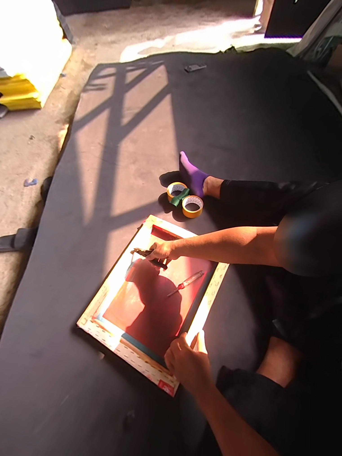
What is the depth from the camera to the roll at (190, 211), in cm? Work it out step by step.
Edge pixels: (192, 195), (192, 218)
Real size parallel to the image plane ~ 10.3 cm
Size in pixels = 218 - 195 = 23 px
Focal length ~ 170 px
Depth = focal length * real size / size in pixels = 170 * 10.3 / 23 = 76.1 cm
